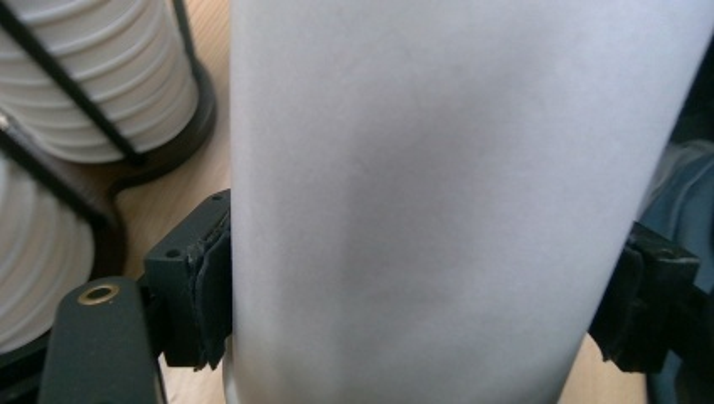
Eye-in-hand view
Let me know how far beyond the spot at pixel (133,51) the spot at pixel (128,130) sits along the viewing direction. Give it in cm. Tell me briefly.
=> by 2.5 cm
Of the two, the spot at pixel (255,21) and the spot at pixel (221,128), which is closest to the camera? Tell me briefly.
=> Pretty sure it's the spot at pixel (255,21).
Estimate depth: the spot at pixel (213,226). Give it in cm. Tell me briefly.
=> I'd say 7.8 cm.
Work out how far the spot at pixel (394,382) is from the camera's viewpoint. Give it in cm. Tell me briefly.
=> It's 6.0 cm away.
